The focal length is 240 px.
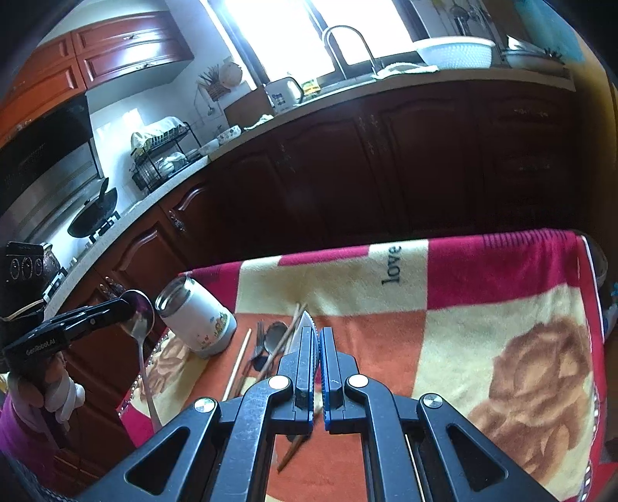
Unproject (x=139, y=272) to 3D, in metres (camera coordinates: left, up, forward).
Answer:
(0.698, 0.008, 0.790)

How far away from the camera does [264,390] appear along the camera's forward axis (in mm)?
75

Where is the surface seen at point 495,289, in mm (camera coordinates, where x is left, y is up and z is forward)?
(-229, -19, 231)

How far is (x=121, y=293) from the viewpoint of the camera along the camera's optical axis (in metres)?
0.711

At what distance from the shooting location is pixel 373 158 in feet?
2.748

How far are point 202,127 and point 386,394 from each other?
2.079 metres

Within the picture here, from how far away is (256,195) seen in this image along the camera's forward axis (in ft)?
3.847

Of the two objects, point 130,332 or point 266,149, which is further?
point 266,149

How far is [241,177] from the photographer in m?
1.110

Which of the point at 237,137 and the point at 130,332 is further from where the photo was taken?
the point at 237,137

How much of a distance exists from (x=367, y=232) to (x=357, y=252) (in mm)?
819

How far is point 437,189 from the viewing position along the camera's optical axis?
0.822 metres

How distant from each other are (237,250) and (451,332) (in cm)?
122.0

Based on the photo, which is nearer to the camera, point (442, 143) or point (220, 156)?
point (442, 143)

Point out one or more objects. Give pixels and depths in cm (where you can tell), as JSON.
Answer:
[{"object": "white steel-rimmed cup", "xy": [199, 320], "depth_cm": 35.4}, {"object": "white plastic spoon", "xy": [303, 328]}]

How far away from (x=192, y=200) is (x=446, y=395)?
1196 mm

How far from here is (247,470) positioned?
4.3 cm

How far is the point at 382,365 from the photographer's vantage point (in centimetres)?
26.2
